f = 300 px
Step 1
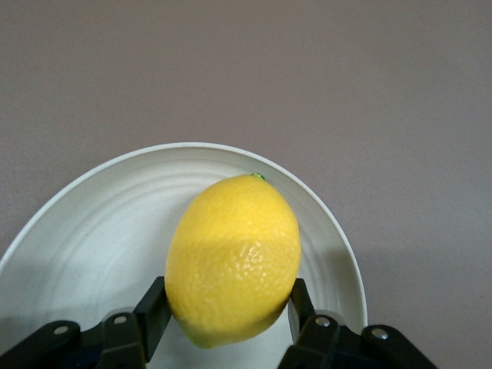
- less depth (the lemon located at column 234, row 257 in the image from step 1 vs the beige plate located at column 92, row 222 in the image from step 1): the lemon
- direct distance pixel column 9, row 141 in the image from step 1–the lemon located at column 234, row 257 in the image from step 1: 15cm
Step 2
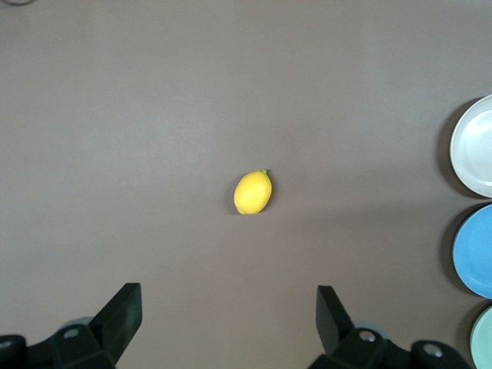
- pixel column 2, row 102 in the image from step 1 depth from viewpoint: 17cm
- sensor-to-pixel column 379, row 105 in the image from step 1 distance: 26cm
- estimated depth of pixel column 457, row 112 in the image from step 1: 28cm
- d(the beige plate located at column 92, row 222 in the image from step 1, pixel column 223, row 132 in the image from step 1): 10cm
